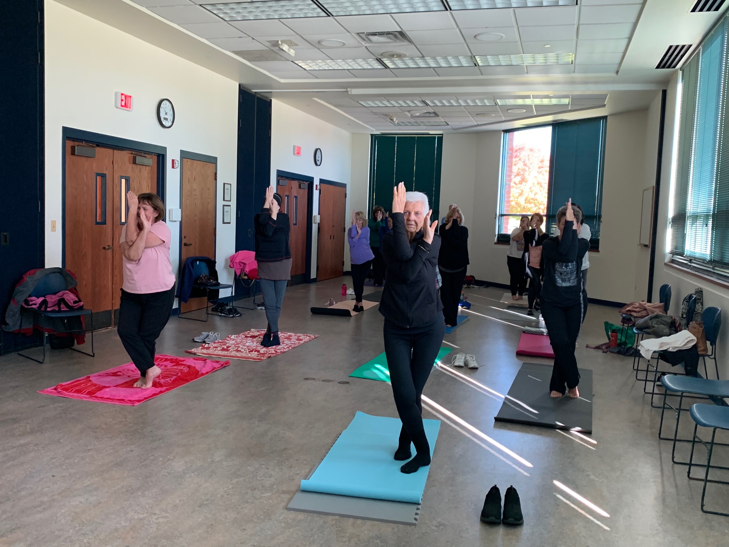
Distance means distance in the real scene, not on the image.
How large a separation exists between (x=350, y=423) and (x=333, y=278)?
988cm

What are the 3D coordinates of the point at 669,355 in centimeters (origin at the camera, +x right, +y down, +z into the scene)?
(256, 69, 495)

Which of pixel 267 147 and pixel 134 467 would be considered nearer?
pixel 134 467

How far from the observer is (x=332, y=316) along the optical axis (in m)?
8.57

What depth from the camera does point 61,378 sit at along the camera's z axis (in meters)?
4.95

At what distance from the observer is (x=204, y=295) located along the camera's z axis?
8.23 metres

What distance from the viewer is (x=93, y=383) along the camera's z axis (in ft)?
15.6

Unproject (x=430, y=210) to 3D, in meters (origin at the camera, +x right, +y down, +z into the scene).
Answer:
(0.34, -0.32, 2.99)

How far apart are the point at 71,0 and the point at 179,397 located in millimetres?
4138

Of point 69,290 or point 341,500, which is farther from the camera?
point 69,290

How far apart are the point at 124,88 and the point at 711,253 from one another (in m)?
6.61

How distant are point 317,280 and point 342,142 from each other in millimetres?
3438

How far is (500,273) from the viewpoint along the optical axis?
13.2m

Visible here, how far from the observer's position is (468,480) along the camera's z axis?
10.7 feet

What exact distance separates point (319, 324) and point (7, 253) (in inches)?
147

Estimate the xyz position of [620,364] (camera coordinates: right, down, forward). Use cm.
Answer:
(270, 95, 620)

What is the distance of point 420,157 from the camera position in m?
14.2

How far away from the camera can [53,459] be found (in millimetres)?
3375

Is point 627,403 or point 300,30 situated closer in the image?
point 627,403

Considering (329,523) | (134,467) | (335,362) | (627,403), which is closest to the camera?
(329,523)

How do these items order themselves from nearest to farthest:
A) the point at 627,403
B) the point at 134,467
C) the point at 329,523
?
the point at 329,523 → the point at 134,467 → the point at 627,403

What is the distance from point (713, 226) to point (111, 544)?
18.6ft

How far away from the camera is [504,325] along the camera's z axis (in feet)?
27.5
